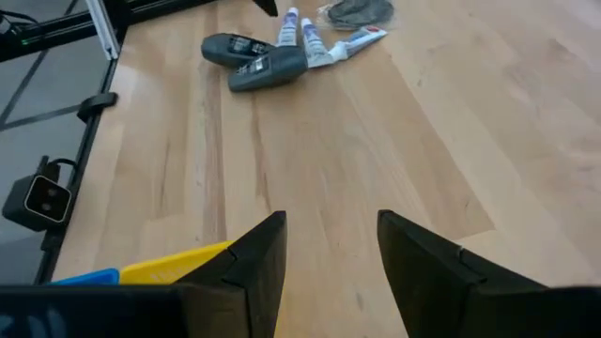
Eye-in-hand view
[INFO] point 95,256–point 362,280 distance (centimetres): 27
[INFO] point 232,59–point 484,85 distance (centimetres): 32
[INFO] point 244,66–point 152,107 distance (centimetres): 15
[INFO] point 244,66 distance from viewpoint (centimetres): 40
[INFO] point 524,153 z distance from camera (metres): 0.29
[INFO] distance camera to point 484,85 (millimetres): 345
